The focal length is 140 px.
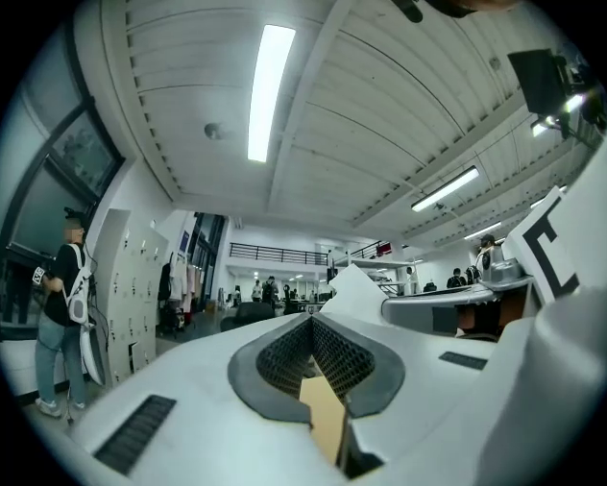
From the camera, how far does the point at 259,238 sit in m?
5.826

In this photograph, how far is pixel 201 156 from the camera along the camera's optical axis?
1520 millimetres

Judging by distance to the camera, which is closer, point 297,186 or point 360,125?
point 360,125

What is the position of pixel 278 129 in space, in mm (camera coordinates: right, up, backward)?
(-275, 1194, -1287)

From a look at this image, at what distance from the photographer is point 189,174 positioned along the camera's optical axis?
1795 millimetres

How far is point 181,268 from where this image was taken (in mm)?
2176

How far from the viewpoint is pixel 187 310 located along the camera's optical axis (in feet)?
7.642

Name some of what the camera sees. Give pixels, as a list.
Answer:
- tissue (351, 290)

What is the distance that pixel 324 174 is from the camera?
1.890 meters

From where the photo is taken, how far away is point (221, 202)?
7.871 ft

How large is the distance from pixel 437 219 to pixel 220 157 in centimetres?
450.2

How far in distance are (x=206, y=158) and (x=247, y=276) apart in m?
5.229

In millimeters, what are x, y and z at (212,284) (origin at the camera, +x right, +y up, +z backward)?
(-3562, -1640, -5100)

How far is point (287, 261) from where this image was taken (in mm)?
5874

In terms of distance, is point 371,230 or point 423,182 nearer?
point 423,182

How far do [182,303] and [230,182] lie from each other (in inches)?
95.49

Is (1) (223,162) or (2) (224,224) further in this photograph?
(2) (224,224)

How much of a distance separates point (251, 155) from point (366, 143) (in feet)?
4.133
